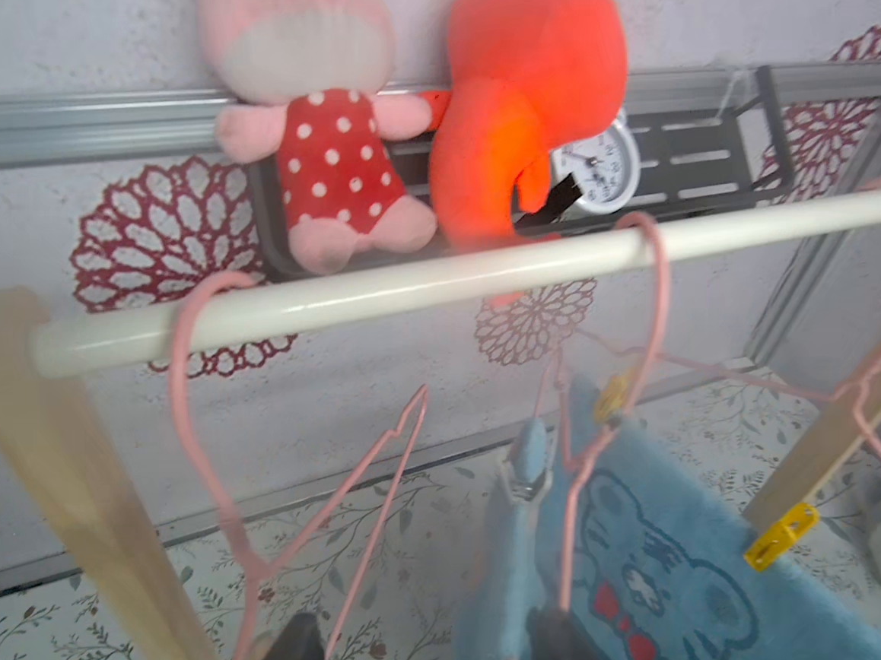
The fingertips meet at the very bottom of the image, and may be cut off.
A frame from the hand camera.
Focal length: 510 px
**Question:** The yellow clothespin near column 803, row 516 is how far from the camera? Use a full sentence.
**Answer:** Seen from the camera, the yellow clothespin near column 803, row 516 lies at a depth of 29.9 cm.

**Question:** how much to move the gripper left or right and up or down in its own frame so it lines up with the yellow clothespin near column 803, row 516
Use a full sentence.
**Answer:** The alignment correction needed for the yellow clothespin near column 803, row 516 in the gripper frame is 21.4 cm right and 13.1 cm down.

